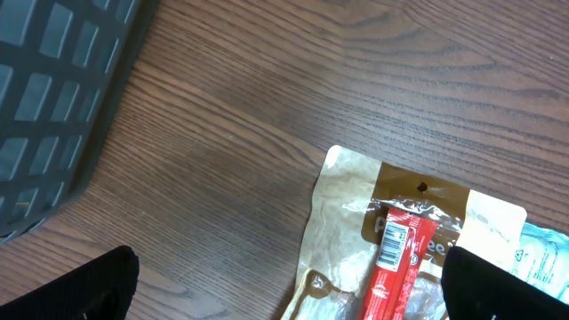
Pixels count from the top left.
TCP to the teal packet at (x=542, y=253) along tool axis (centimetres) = 9
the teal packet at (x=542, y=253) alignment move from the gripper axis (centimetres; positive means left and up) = [-19, -9]
